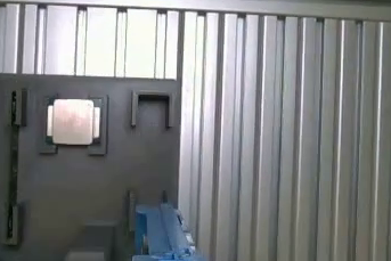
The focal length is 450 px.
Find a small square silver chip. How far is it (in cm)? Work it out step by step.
Pixel: (71, 123)
Edge pixels: (48, 122), (98, 122)
Size in pixels = 98 - 48 = 50 px
Actual size ~ 4.6 cm
Depth = focal length * actual size / size in pixels = 450 * 4.6 / 50 = 41.4 cm
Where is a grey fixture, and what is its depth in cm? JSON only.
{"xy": [116, 206], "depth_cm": 42.8}
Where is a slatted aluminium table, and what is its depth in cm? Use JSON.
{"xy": [345, 172], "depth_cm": 44.4}
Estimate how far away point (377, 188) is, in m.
0.446
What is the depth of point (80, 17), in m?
0.444
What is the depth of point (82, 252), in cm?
29.9
